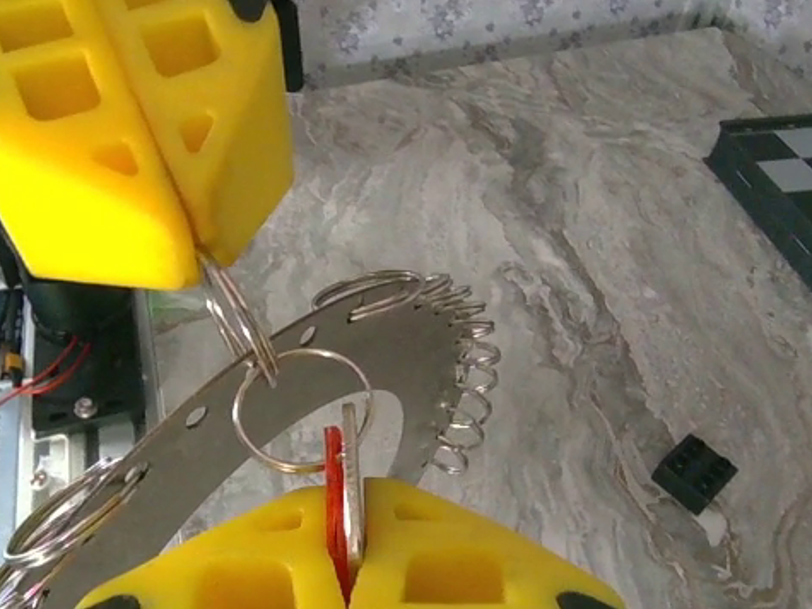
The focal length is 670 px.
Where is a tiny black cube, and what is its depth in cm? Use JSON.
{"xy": [691, 473], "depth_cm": 37.9}
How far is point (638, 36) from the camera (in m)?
0.863
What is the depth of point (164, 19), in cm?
10.0
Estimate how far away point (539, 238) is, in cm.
54.5
